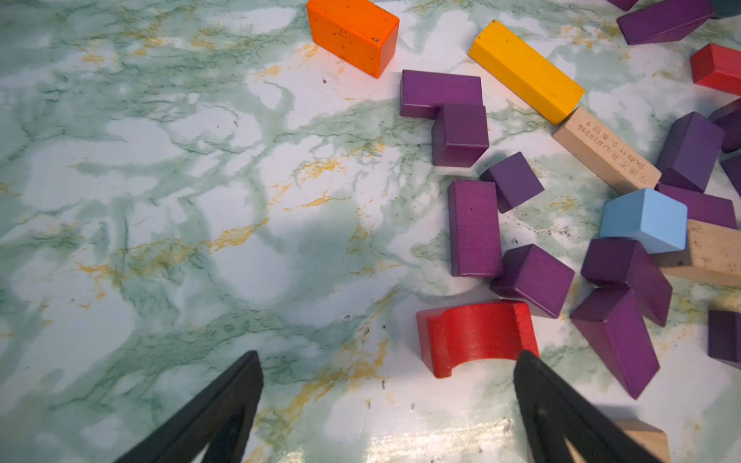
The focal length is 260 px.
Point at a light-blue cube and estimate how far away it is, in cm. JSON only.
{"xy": [642, 216], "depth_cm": 16.4}
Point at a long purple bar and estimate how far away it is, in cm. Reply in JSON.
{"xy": [428, 89], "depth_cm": 18.8}
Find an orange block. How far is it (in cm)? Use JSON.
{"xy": [353, 27], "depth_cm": 17.6}
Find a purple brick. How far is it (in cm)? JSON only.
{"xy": [608, 320], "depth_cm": 14.9}
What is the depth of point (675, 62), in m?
0.242
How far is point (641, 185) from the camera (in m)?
0.188
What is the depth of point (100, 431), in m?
0.139
